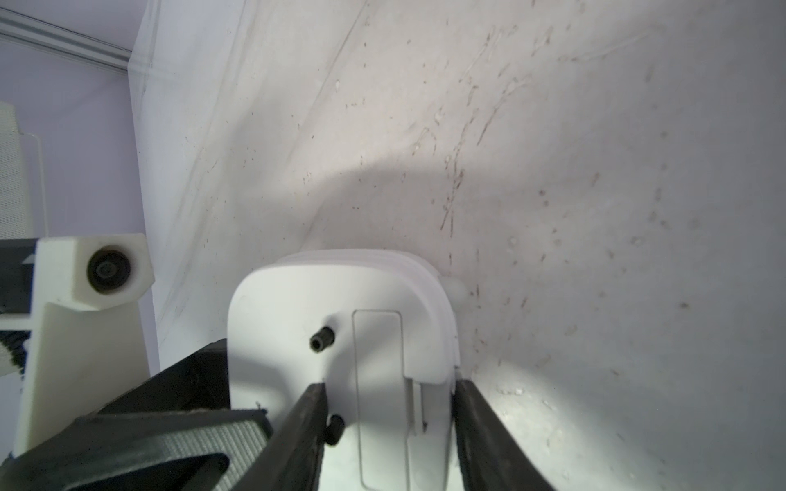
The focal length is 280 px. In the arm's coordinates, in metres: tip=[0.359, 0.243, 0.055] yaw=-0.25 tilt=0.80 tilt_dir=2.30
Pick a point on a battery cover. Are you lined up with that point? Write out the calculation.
Battery cover: pixel (378, 361)
Going straight down, the gripper lands at: (389, 396)
Gap right in the image ≈ 0.000 m
Gap up in the image ≈ 0.013 m
Image right, in the arm's axes = (cos(yaw), sin(yaw)) = (cos(-0.25), sin(-0.25)) = (0.969, -0.247)
Image up, in the arm's axes = (-sin(yaw), cos(yaw)) = (0.247, 0.969)
Move = gap right * image right + gap up * image up = 0.000 * (0.969, -0.247) + 0.013 * (0.247, 0.969) = (0.003, 0.013) m
New position = tip + move = (0.359, 0.243) + (0.003, 0.013) = (0.362, 0.256) m
Length of the move = sqrt(0.003^2 + 0.013^2) = 0.013 m
Lined up (within 0.02 m)? 0.013 < 0.02, so yes
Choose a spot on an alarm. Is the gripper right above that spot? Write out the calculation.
Alarm: pixel (288, 323)
Going straight down, the gripper lands at: (389, 396)
Gap right in the image ≈ -0.034 m
Gap up in the image ≈ 0.021 m
Image right, in the arm's axes = (cos(yaw), sin(yaw)) = (cos(-0.25), sin(-0.25)) = (0.969, -0.247)
Image up, in the arm's axes = (-sin(yaw), cos(yaw)) = (0.247, 0.969)
Move = gap right * image right + gap up * image up = -0.034 * (0.969, -0.247) + 0.021 * (0.247, 0.969) = (-0.028, 0.029) m
New position = tip + move = (0.359, 0.243) + (-0.028, 0.029) = (0.331, 0.272) m
Length of the move = sqrt((-0.028)^2 + 0.029^2) = 0.040 m
Lined up (within 0.02 m)? 0.040 >= 0.02, so no
